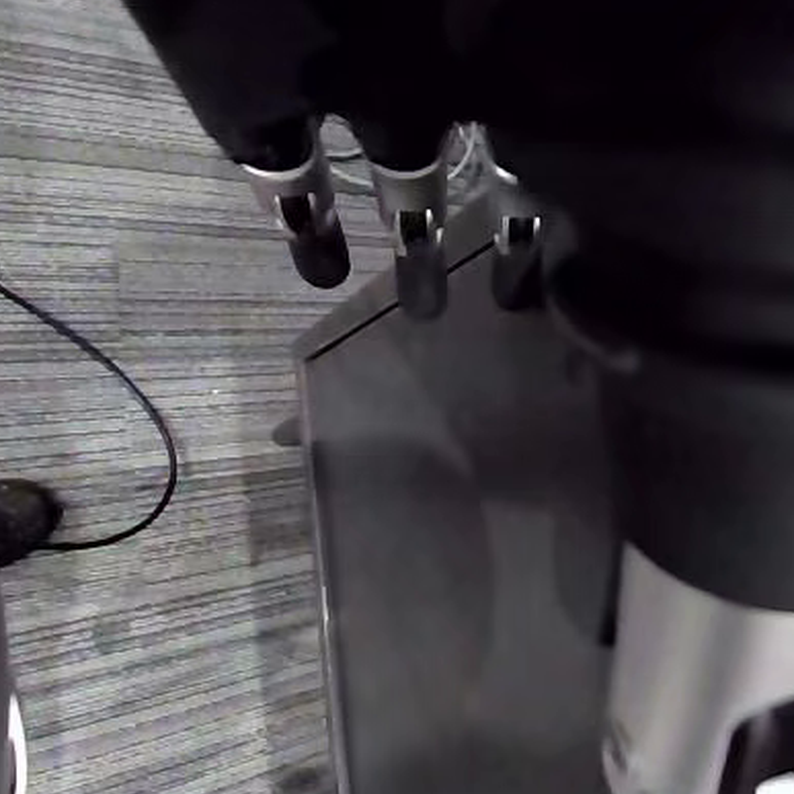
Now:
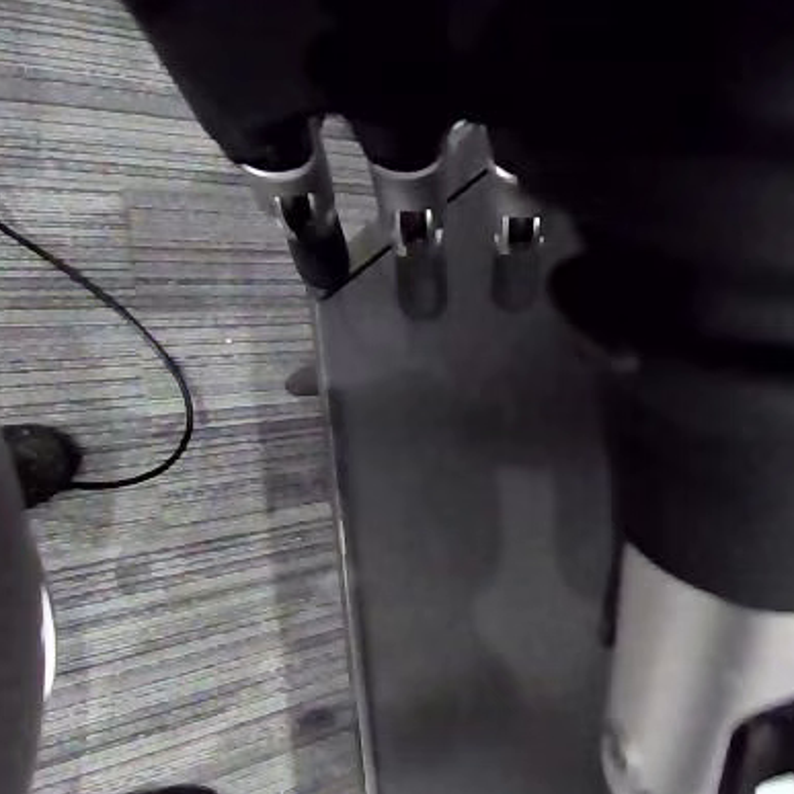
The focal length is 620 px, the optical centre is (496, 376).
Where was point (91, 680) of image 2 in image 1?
[65, 744]
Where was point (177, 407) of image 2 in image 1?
[161, 459]
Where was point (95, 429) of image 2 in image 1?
[77, 483]
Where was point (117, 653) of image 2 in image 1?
[93, 716]
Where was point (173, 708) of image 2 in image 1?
[149, 773]
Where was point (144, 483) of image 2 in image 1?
[125, 538]
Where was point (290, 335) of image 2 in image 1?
[278, 385]
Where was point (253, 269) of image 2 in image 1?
[242, 320]
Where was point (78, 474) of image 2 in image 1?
[58, 530]
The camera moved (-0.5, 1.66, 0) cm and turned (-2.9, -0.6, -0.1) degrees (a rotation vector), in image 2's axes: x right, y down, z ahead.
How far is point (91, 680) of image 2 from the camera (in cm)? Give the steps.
In image 1: (65, 744)
Lens distortion: small
Without the rotation = (65, 744) rotated by (2.9, 0.6, 0.1) degrees = (86, 700)
Parallax in y = 700 - 680 = 20 px
Pixels from centre = 700 - 376 = 324 px
Depth = (focal length * move down - pixels from centre * move ahead) / parallax = (620 * 1.66 - 324 * 0) / 20 = (1029.2 - 0) / 20 = 1029.2 / 20 = 51.5 cm
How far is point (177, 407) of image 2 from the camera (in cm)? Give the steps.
In image 1: (161, 459)
Lens distortion: small
Without the rotation = (161, 459) rotated by (2.9, 0.6, 0.1) degrees = (171, 426)
Parallax in y = 426 - 407 = 19 px
Pixels from centre = 426 - 376 = 50 px
Depth = (focal length * move down - pixels from centre * move ahead) / parallax = (620 * 1.66 - 50 * 0) / 19 = (1029.2 - 0) / 19 = 1029.2 / 19 = 54.2 cm
